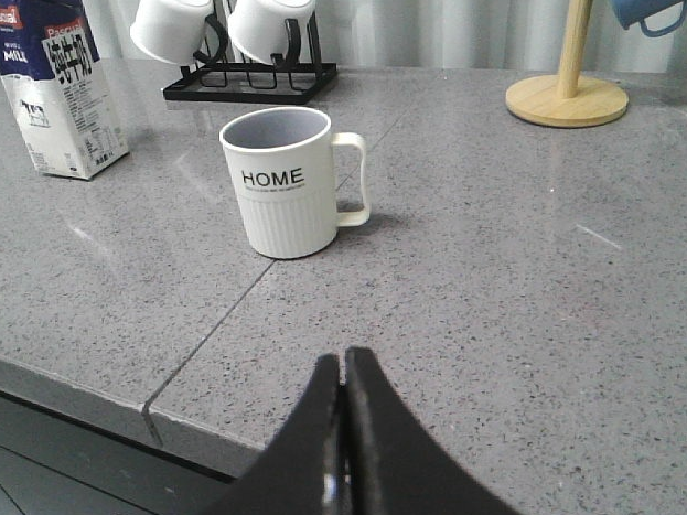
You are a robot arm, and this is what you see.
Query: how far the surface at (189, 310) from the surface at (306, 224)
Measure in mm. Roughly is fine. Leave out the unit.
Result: 106
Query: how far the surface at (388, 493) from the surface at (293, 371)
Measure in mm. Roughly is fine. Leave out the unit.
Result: 275
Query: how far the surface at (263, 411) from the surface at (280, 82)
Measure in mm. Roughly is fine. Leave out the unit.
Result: 583
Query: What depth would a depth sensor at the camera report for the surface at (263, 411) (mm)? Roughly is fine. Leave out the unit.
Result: 314
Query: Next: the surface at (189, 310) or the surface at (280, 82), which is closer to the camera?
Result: surface at (189, 310)
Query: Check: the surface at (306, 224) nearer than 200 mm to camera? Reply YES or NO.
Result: NO.
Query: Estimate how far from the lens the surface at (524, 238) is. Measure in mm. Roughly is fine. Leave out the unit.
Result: 425
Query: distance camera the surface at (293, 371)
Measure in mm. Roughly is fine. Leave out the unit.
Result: 336
